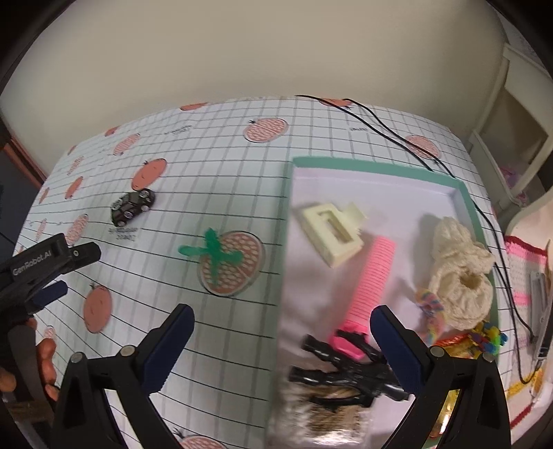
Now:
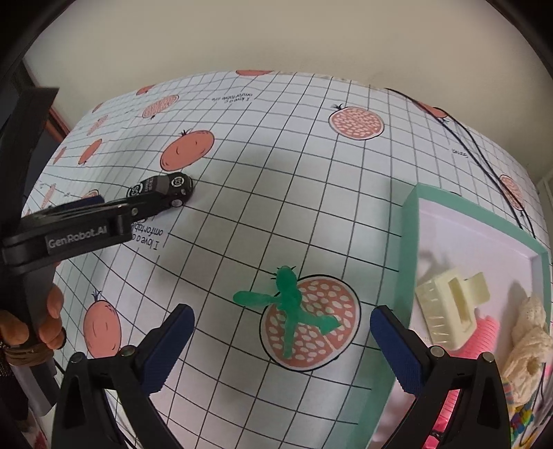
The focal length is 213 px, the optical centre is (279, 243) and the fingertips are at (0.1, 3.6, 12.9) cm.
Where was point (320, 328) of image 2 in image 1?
[236, 264]
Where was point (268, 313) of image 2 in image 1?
[202, 261]
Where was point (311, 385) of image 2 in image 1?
[235, 307]
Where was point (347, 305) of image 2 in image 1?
[253, 247]
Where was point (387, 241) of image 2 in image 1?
[280, 202]
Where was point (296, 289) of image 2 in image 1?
[218, 242]
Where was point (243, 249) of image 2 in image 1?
[186, 226]
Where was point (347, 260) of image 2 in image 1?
[251, 219]
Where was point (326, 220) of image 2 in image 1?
[238, 198]
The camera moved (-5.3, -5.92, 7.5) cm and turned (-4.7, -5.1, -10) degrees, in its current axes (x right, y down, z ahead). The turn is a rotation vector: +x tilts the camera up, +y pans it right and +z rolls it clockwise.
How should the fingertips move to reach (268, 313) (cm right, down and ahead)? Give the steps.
Same point in image 1: (202, 261)
Lens distortion: small
Without the rotation = (202, 261) rotated by (4.7, 5.1, 10) degrees = (222, 232)
Shift in y = 232 − 313 = -81 px
Pixels from centre = 232 − 243 = -11 px
Depth = (focal length × move down − pixels from centre × move ahead) / shift = (213 × (-5.92) − (-11) × 7.5) / (-81) = (-1260.96 − (-82.5)) / (-81) = -1178.46 / (-81) = 14.5 cm
Right of the camera ≈ -0.8 cm
Down from the camera ≈ 5.0 cm
From the fingertips = (right, down, depth) − fingertips = (-0.8, 5.0, 14.5) − (0.1, 3.6, 12.9) = (-0.9, 1.4, 1.6) cm
Between the fingers? maybe
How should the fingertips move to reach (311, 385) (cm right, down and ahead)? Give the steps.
Same point in image 1: (235, 307)
Lens distortion: too large to triangulate
Estimated depth ≈ 11.8 cm
Right of the camera ≈ 2.1 cm
Down from the camera ≈ 9.6 cm
From the fingertips = (right, down, depth) − fingertips = (2.1, 9.6, 11.8) − (0.1, 3.6, 12.9) = (2.0, 6.0, -1.1) cm
Between the fingers? no
